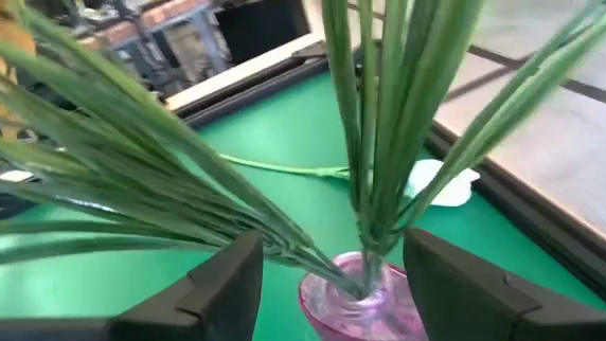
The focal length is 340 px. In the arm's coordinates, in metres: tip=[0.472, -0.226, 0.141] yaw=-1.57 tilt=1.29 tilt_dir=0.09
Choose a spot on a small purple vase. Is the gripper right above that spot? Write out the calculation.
Small purple vase: pixel (371, 328)
Spot straight below the gripper: below the image
Error right in the image ≈ 0.003 m
Error up in the image ≈ 0.010 m
Image right, in the arm's axes = (cos(yaw), sin(yaw)) = (cos(-1.57), sin(-1.57)) = (0.001, -1.000)
Image up, in the arm's axes = (-sin(yaw), cos(yaw)) = (1.000, 0.001)
Move = error right × image right + error up × image up = 0.003 × (0.001, -1.000) + 0.010 × (1.000, 0.001) = (0.010, -0.003) m
New position = tip + move = (0.472, -0.226) + (0.010, -0.003) = (0.482, -0.229) m
Distance to move = √(0.010² + (-0.003)²) = 0.010 m
Lined up (within 0.02 m)? 0.010 < 0.02, so yes
